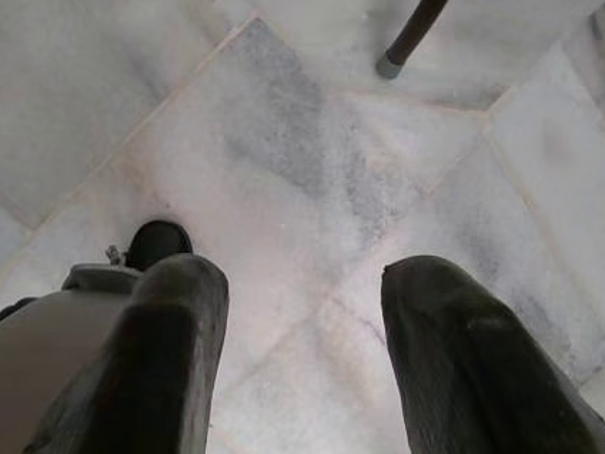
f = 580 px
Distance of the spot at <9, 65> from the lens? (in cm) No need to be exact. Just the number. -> 60
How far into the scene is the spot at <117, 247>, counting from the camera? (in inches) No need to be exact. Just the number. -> 24
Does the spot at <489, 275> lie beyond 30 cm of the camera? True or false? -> true
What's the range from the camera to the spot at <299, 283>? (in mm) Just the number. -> 638
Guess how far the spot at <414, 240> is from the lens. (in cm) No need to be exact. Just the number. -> 65
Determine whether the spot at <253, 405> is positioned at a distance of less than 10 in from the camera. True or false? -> false
